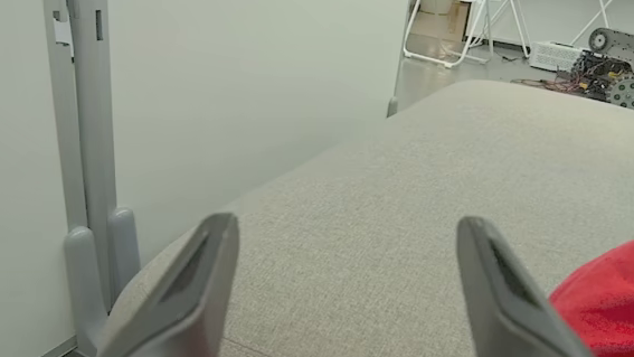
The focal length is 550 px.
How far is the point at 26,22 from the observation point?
567mm

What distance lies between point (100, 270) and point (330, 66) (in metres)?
0.642

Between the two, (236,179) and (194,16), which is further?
(236,179)

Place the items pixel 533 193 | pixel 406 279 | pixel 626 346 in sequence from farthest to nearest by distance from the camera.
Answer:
pixel 533 193 → pixel 406 279 → pixel 626 346

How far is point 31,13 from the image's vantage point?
571 mm

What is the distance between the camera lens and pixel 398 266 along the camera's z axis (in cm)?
44.1

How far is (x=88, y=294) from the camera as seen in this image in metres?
0.715

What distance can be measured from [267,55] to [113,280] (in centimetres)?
45.0

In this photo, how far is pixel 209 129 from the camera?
0.870 meters

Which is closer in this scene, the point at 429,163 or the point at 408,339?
the point at 408,339

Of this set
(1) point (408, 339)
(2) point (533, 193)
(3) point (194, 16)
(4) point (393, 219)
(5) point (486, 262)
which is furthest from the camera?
(3) point (194, 16)

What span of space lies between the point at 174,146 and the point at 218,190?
147 mm

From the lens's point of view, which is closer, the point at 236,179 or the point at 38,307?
the point at 38,307

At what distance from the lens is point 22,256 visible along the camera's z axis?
2.068 ft

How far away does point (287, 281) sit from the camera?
426mm

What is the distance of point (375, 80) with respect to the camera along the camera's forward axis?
1384 millimetres

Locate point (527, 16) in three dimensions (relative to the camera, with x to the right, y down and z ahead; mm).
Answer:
(1546, -1192, 4013)

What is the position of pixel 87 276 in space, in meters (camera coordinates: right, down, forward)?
(-0.296, 0.127, 0.707)

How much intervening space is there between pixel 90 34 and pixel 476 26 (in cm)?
398.0

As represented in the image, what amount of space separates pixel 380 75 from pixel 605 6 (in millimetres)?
3039

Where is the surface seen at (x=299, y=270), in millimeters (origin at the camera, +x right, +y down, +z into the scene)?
(-14, 74, 437)

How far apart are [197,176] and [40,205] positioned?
0.272 metres

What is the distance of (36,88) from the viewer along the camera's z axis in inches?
23.47
